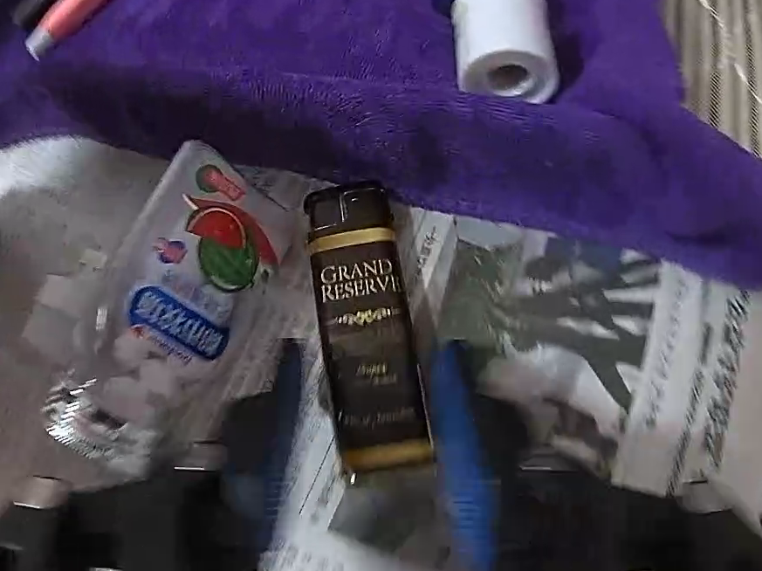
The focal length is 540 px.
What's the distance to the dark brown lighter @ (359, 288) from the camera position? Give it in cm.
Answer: 13.3 centimetres
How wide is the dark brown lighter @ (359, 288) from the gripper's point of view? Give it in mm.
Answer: 22 millimetres
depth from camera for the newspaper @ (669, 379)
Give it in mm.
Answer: 117 millimetres
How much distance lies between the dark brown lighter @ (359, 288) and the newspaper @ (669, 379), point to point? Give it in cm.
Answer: 8.3 centimetres
